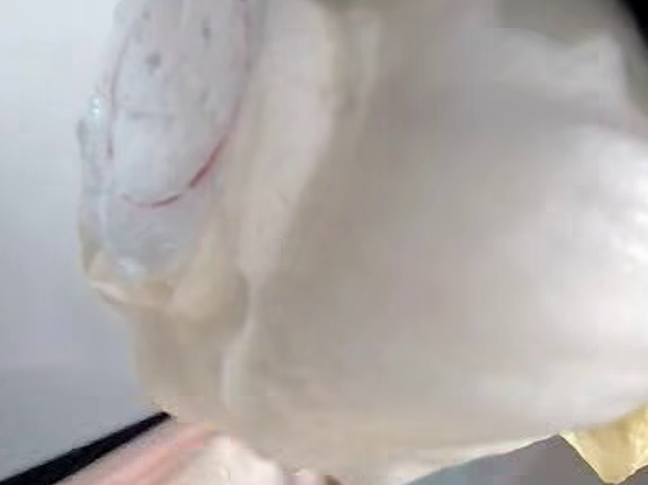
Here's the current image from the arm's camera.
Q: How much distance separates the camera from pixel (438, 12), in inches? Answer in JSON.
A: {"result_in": 2.3}
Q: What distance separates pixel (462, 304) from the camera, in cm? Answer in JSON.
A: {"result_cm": 5.9}
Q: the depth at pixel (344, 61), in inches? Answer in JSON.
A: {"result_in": 2.4}
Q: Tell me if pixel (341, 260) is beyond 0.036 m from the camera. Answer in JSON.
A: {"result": true}
